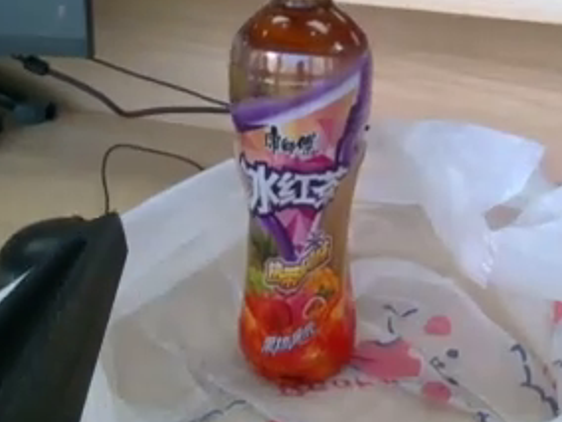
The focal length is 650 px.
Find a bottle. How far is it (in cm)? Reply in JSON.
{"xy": [299, 70], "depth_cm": 25.7}
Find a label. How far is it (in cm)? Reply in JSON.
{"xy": [295, 199], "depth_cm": 28.4}
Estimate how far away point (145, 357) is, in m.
0.362
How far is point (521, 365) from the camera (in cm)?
37.0
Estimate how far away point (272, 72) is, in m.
0.261
